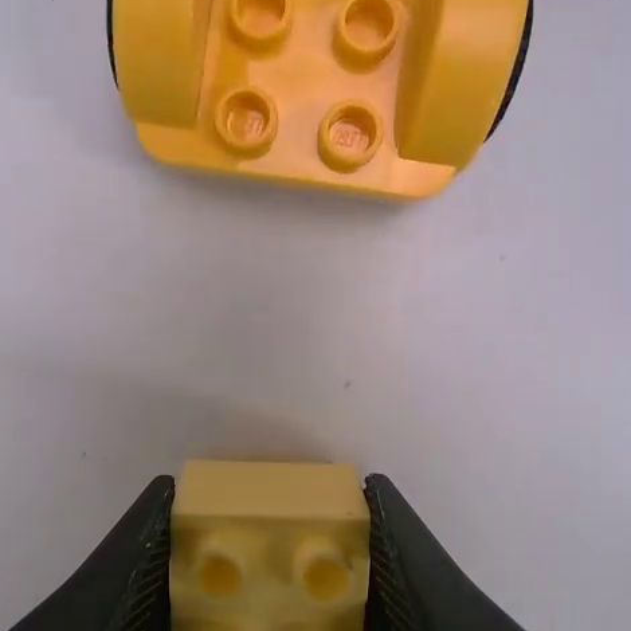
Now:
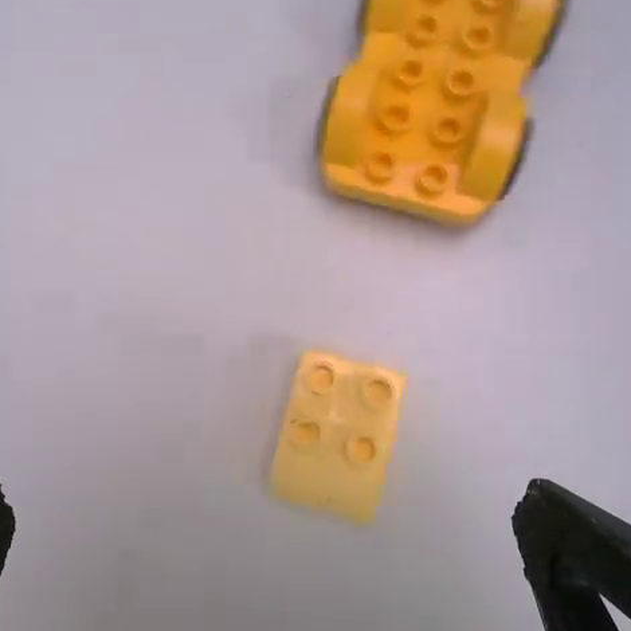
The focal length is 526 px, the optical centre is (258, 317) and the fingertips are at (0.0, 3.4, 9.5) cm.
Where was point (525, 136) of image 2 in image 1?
[522, 24]
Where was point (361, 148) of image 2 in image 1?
[201, 85]
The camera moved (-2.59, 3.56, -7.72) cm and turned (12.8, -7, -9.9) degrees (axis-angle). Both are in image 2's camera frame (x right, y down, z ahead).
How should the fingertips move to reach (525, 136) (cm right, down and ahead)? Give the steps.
Same point in image 1: (522, 24)
Lens distortion: small
With the camera's turn undone = (522, 24) rotated by (-12.8, 7, 9.9) degrees = (618, 200)
Shift in x = 618 - 525 = 93 px
Pixels from centre = 618 - 258 = 360 px
Depth = (focal length * move right - pixels from centre * move ahead) / shift = (526 * (-2.59) - 360 * (-7.72)) / 93 = (-1362.34 - (-2779.2)) / 93 = 1416.86 / 93 = 15.2 cm
Right of the camera: about 7.8 cm
Down from the camera: about -5.4 cm
Offset = (right, down, depth) - fingertips = (7.8, -5.4, 15.2) - (0.0, 3.4, 9.5) = (7.8, -8.8, 5.7) cm
Would closing now pinch that exact spot? no
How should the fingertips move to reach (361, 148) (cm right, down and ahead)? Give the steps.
Same point in image 1: (201, 85)
Lens distortion: small
With the camera's turn undone = (201, 85) rotated by (-12.8, 7, 9.9) degrees = (295, 214)
Shift in x = 295 - 361 = -66 px
Pixels from centre = 295 - 258 = 37 px
Depth = (focal length * move right - pixels from centre * move ahead) / shift = (526 * (-2.59) - 37 * (-7.72)) / (-66) = (-1362.34 - (-285.64)) / (-66) = -1076.7 / (-66) = 16.3 cm
Right of the camera = (x - centre x) * depth / focal length = (361 - 258) * 16.3 / 526 = 3.2 cm
Down from the camera = (y - centre y) * depth / focal length = (148 - 317) * 16.3 / 526 = -5.2 cm
Offset = (right, down, depth) - fingertips = (3.2, -5.2, 16.3) - (0.0, 3.4, 9.5) = (3.2, -8.6, 6.8) cm
Would closing now pinch that exact spot? no
